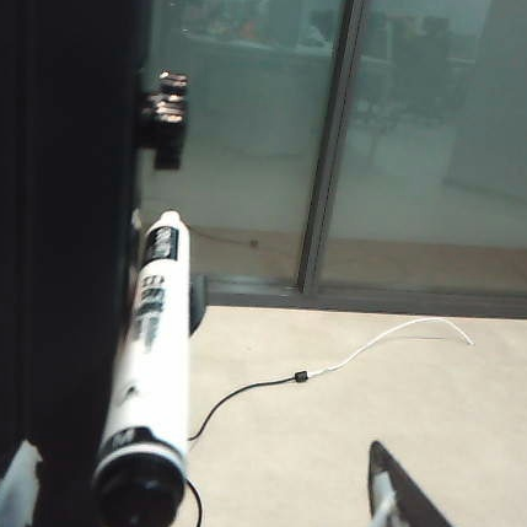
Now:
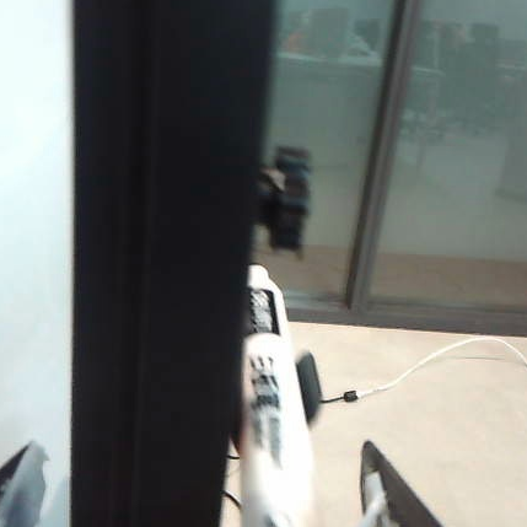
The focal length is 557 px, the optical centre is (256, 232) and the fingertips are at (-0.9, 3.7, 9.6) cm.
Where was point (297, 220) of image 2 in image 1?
[180, 141]
